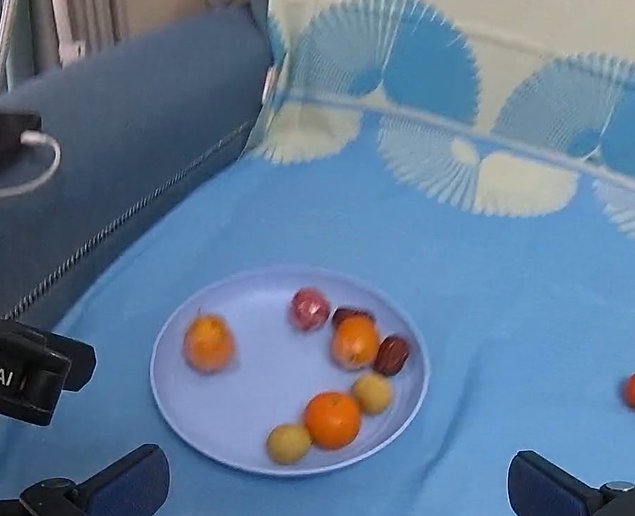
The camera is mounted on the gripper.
[INFO] spatial distance pixel <384, 488> to pixel <633, 193> (cm): 55.7
[INFO] pixel <144, 40> camera depth (cm): 61.6
[INFO] pixel <406, 302> depth from viewpoint (cm): 46.4
